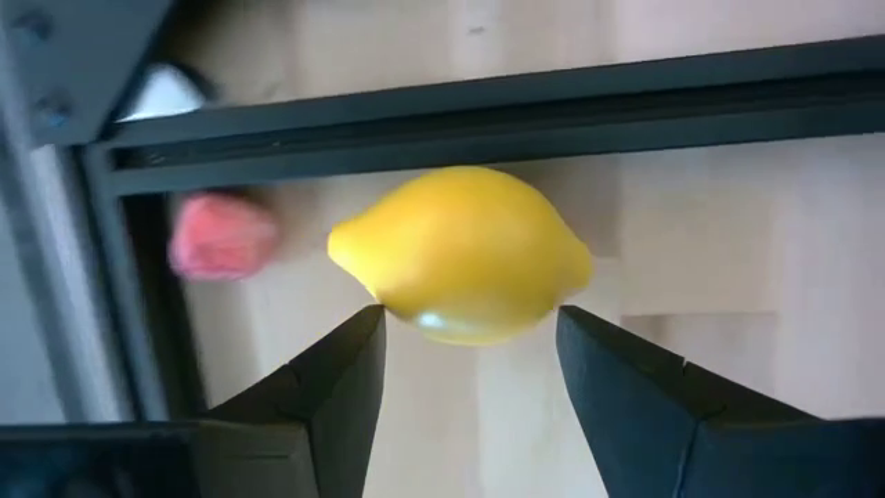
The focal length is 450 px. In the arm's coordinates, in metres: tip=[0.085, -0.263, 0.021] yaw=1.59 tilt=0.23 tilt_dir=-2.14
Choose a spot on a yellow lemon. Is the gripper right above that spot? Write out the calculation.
Yellow lemon: pixel (462, 251)
Spot straight below the gripper: (484, 327)
Gap right in the image ≈ -0.005 m
Gap up in the image ≈ 0.020 m
Image right, in the arm's axes = (cos(yaw), sin(yaw)) = (cos(1.59), sin(1.59)) = (-0.019, 1.000)
Image up, in the arm's axes = (-sin(yaw), cos(yaw)) = (-1.000, -0.019)
Move = gap right × image right + gap up × image up = -0.005 × (-0.019, 1.000) + 0.020 × (-1.000, -0.019) = (-0.020, -0.005) m
Target = tip + move = (0.085, -0.263) + (-0.020, -0.005) = (0.065, -0.268) m
Length of the move = √((-0.020)² + (-0.005)²) = 0.021 m
Lined up (within 0.02 m)? 0.021 ≥ 0.02, so no
